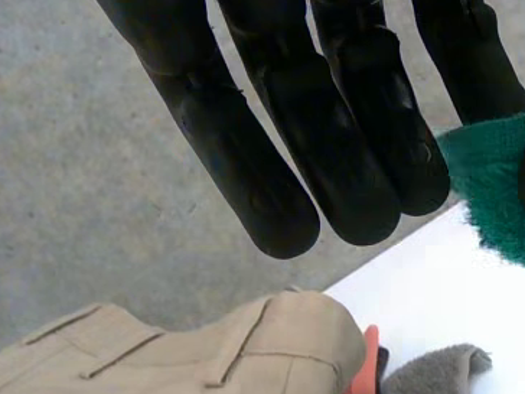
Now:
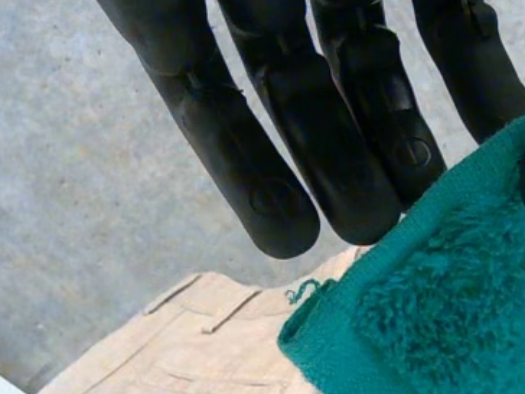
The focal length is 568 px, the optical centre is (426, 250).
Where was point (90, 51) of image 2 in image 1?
[26, 45]
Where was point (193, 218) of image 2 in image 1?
[118, 242]
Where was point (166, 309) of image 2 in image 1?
[48, 342]
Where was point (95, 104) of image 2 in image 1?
[24, 104]
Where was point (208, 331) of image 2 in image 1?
[84, 376]
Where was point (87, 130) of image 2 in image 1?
[9, 130]
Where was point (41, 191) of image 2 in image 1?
out of view
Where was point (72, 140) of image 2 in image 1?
out of view
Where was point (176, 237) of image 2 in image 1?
[95, 260]
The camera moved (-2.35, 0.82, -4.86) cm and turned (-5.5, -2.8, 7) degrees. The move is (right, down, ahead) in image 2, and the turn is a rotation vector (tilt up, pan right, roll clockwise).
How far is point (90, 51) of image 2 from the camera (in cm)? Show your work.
Same point in image 1: (26, 45)
Lens distortion: too large to triangulate
Depth by eye ≈ 53.0 cm
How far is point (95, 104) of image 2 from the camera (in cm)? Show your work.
Same point in image 1: (24, 104)
Lens distortion: too large to triangulate
Depth by eye ≈ 54.3 cm
